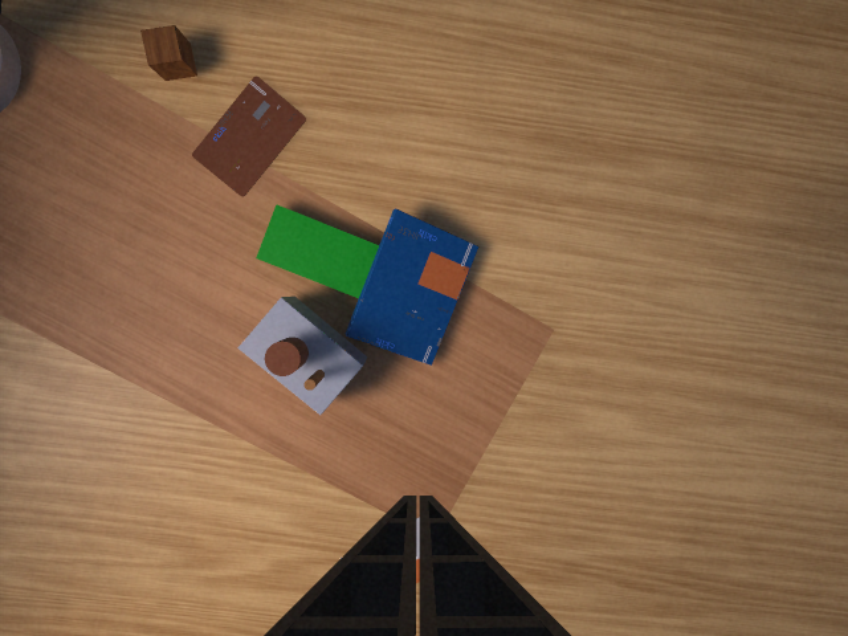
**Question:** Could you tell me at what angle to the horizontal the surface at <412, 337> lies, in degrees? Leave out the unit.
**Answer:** 14

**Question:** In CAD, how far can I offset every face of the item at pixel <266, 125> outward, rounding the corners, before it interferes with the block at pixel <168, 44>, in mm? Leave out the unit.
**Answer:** 35

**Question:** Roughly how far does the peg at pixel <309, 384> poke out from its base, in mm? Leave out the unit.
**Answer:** 37

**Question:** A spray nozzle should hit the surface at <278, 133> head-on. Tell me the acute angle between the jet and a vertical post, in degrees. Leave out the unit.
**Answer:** 0

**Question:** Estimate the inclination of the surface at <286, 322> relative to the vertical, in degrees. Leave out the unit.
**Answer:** 90

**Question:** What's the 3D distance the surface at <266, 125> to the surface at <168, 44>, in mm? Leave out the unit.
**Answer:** 85

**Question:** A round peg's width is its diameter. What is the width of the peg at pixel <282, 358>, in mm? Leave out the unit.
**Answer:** 25

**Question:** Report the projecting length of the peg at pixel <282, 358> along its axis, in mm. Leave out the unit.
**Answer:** 28

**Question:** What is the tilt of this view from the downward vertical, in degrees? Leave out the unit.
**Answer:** 5

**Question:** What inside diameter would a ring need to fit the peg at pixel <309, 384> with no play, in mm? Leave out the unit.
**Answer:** 8

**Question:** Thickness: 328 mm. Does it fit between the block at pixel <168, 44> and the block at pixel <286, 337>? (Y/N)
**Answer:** N

